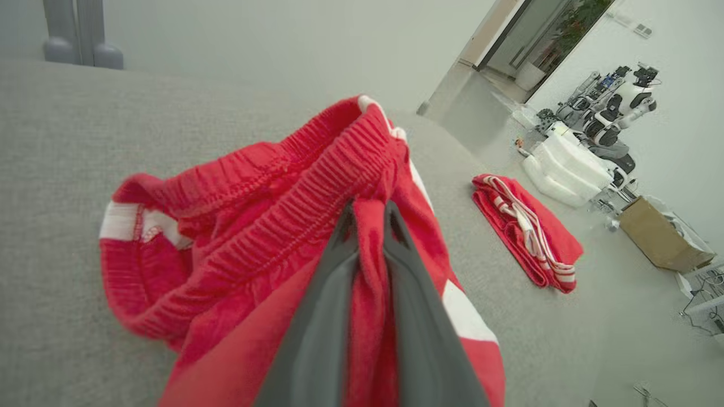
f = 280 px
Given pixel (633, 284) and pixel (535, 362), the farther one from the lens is pixel (633, 284).
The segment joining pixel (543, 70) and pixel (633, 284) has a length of 3.7 m.
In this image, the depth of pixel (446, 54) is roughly 0.9 m.
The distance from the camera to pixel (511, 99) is 3.7 m.
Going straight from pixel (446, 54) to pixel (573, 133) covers 2.1 m.
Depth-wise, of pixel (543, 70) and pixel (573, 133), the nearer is pixel (573, 133).
